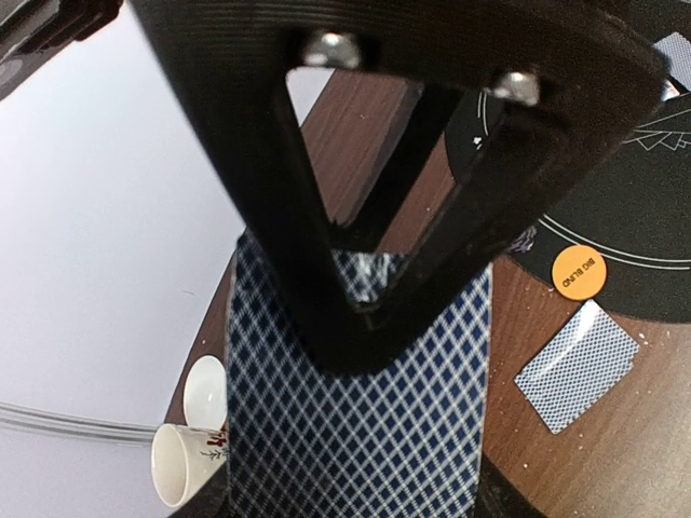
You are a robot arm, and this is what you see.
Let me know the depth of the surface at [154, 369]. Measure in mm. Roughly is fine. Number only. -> 578
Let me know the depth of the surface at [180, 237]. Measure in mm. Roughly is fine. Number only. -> 545
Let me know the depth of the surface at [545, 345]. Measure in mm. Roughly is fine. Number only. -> 275
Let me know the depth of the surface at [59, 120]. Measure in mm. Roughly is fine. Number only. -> 352
